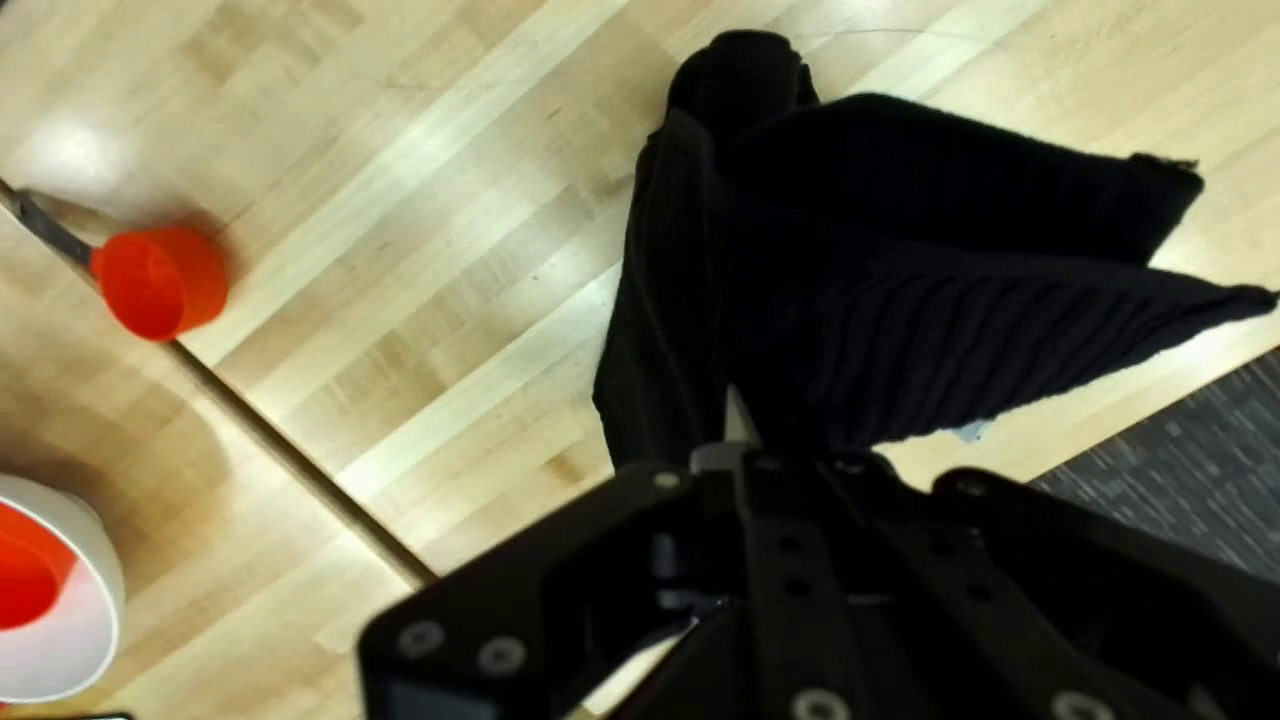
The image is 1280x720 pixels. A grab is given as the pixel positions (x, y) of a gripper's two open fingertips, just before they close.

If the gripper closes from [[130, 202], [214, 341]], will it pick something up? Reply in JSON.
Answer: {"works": true}

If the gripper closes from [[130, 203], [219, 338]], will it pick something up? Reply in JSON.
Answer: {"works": true}

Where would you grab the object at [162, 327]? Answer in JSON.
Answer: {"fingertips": [[120, 211], [214, 338]]}

